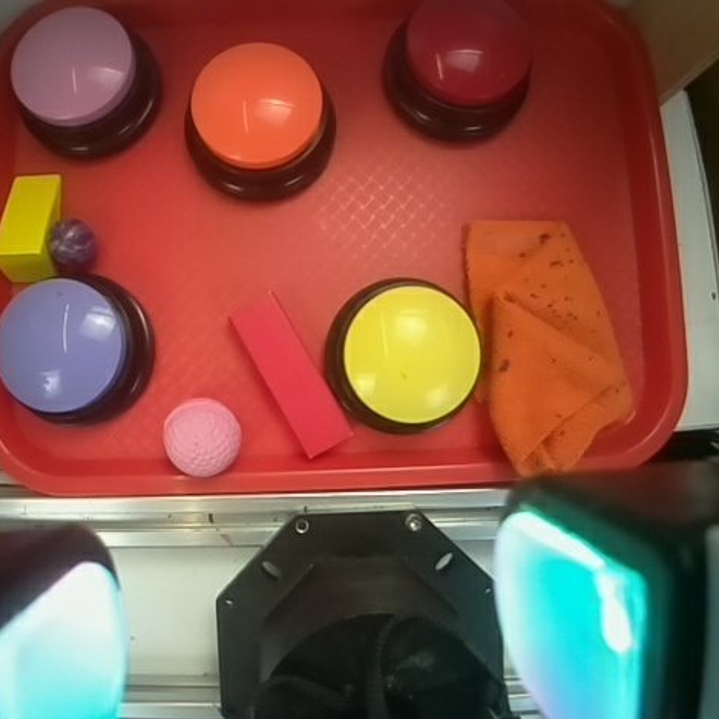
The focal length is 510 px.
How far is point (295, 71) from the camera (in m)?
0.27
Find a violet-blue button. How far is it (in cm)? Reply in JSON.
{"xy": [62, 344], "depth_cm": 26.1}
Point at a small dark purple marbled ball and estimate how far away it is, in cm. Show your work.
Position in the image: (72, 239)
Edge pixels: (49, 246), (95, 246)
Size in the image = 95 - 49 = 46 px
Real size ≈ 2.4 cm
Distance from the camera = focal length · real size / size in the image = 510 · 2.4 / 46 = 26.6 cm
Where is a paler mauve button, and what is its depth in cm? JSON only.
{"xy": [75, 65], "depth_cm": 26.7}
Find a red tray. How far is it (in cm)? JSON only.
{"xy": [354, 230], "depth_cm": 30.1}
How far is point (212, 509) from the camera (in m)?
0.29
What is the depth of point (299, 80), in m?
0.27
